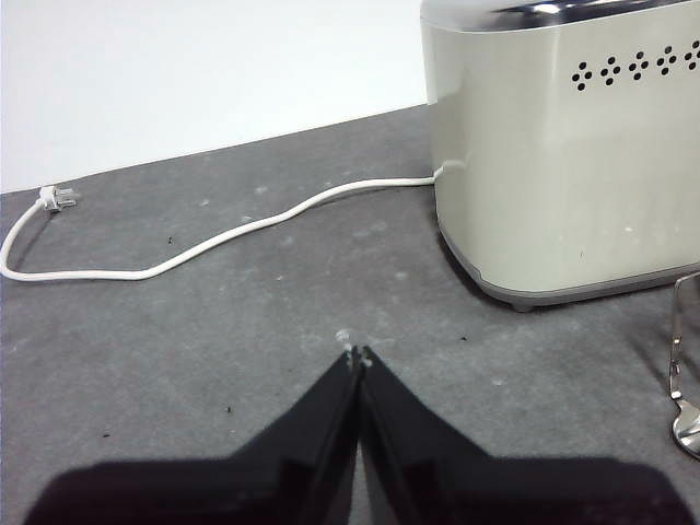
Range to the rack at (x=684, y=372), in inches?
10.2 inches
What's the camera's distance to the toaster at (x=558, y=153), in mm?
248 millimeters
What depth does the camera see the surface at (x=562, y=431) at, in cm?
24.0 centimeters
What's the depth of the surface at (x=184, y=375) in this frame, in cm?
32.0 centimeters
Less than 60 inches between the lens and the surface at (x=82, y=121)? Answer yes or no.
yes
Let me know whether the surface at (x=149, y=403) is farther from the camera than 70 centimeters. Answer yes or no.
no
